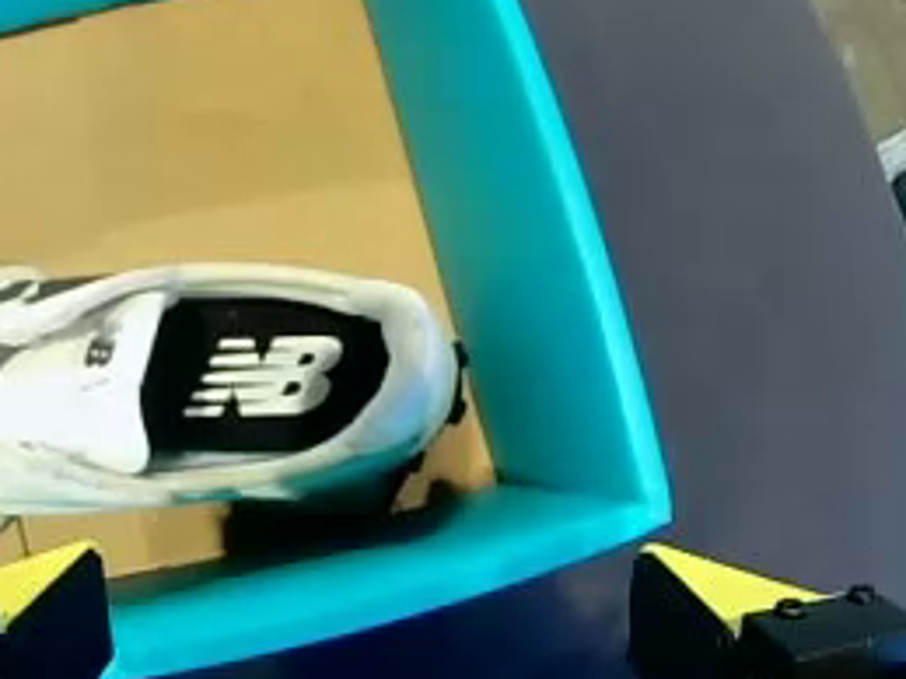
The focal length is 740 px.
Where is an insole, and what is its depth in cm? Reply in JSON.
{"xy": [229, 400], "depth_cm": 21.7}
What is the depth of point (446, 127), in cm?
28.5
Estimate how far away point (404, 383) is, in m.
0.20
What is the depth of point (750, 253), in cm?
36.6
